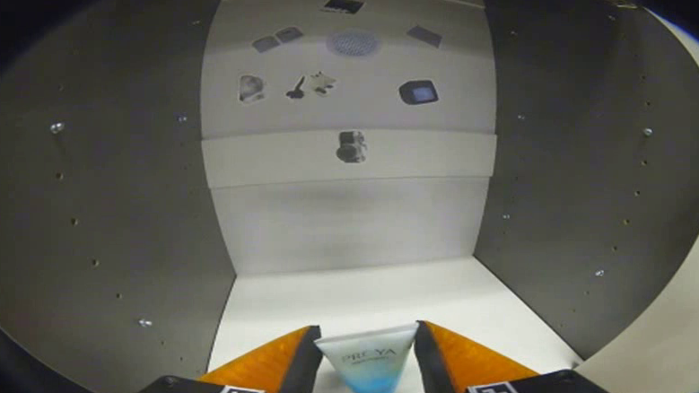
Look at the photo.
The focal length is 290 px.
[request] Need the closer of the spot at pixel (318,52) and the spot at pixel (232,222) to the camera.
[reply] the spot at pixel (318,52)
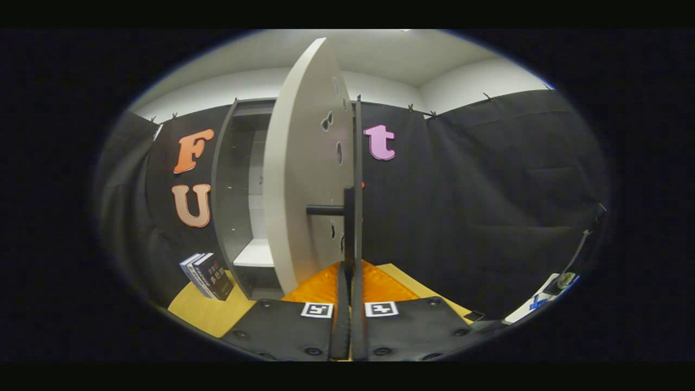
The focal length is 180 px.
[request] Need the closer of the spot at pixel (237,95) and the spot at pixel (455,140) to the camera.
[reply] the spot at pixel (455,140)
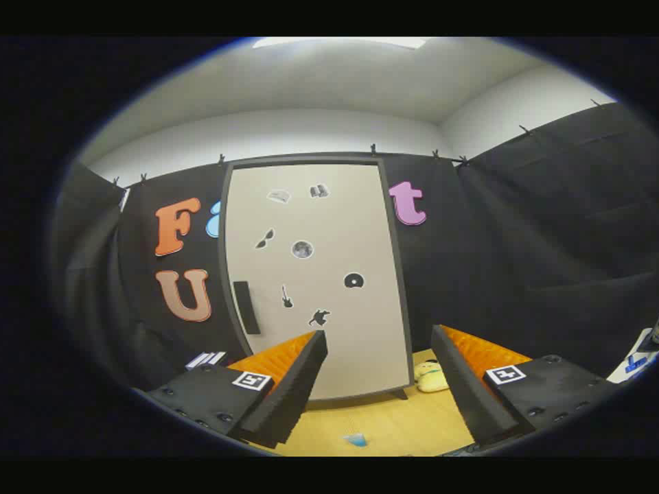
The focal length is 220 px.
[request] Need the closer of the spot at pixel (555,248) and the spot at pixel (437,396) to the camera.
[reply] the spot at pixel (437,396)
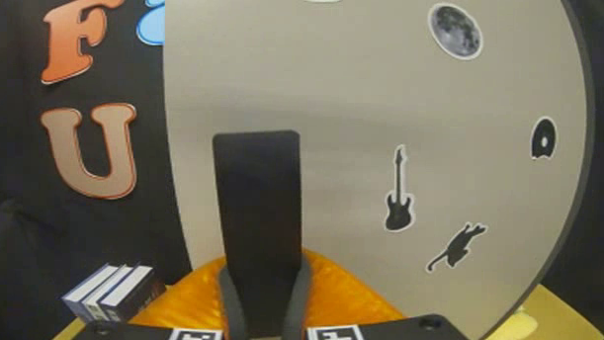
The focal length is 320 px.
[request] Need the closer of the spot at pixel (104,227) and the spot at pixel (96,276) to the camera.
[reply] the spot at pixel (96,276)
